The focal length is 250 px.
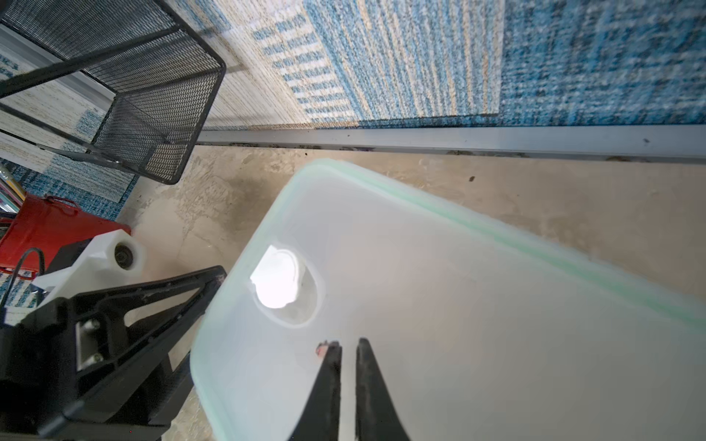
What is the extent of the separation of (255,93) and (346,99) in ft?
0.411

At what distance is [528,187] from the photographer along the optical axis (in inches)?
6.40

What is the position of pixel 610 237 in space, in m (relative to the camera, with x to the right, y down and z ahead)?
(0.143, 0.010, 0.135)

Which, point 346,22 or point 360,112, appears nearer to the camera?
point 346,22

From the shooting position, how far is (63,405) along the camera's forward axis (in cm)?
11.0

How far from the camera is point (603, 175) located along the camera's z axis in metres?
0.147

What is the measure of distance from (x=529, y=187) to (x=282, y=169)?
0.766 ft

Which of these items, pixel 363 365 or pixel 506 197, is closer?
pixel 363 365

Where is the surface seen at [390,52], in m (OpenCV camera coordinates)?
(0.032, -0.119, 0.191)

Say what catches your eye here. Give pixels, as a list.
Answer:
- round white valve (276, 282)
- green-rimmed lunch box (458, 305)

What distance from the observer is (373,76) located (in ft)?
0.706

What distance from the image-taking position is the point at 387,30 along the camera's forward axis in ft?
0.581

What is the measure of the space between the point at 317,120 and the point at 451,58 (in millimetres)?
165

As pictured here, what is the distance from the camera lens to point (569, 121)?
18.4 cm

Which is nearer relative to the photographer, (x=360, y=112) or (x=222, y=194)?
(x=360, y=112)

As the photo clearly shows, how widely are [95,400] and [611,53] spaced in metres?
0.314

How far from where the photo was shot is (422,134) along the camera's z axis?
23.8 cm

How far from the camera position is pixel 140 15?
0.219 m
